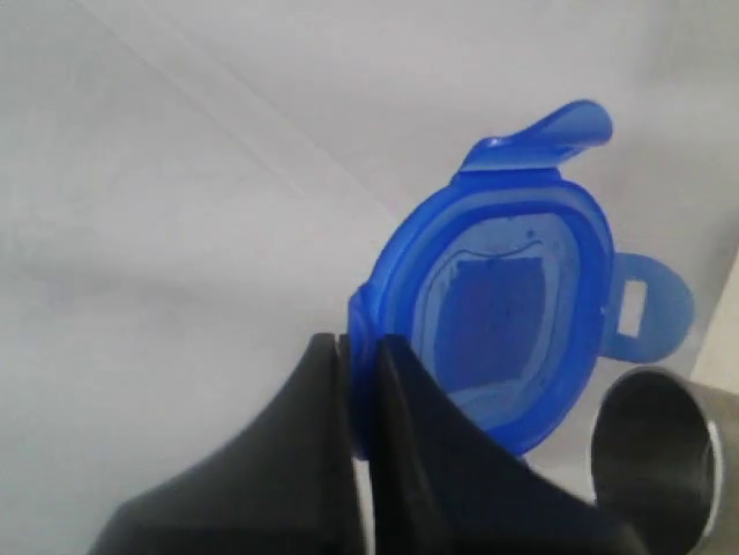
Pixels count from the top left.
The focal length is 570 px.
How far do you reckon the surface at (x=329, y=228) is from the grey metal cup at (x=651, y=452)?
=> 23.7cm
How far do you reckon the surface at (x=192, y=256) is from the surface at (x=107, y=334)?
=> 8.0cm
How far do you reckon the surface at (x=707, y=333) is from the surface at (x=211, y=45)?
=> 42.1cm
How far do you reckon the surface at (x=650, y=414) is from the surface at (x=343, y=163)?
=> 23.8cm
Which of the surface at (x=211, y=45) and the grey metal cup at (x=651, y=452) is the camera farther from?
=> the surface at (x=211, y=45)
